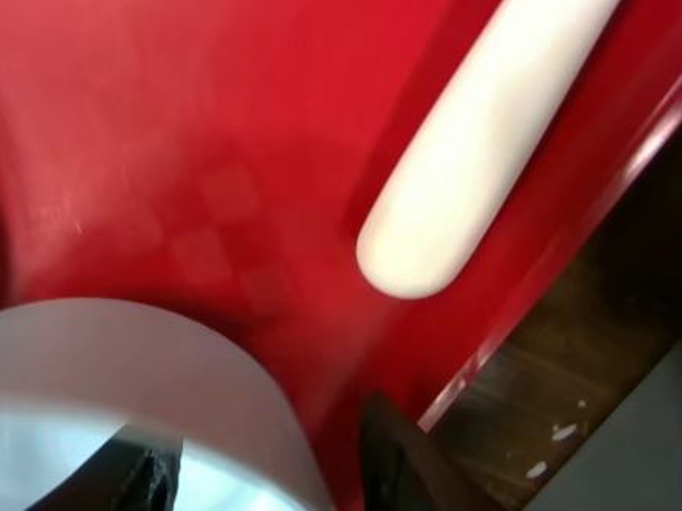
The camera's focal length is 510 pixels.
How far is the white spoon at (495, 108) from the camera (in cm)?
9.4
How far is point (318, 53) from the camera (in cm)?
9.8
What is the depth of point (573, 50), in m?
0.09
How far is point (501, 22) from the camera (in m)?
0.09
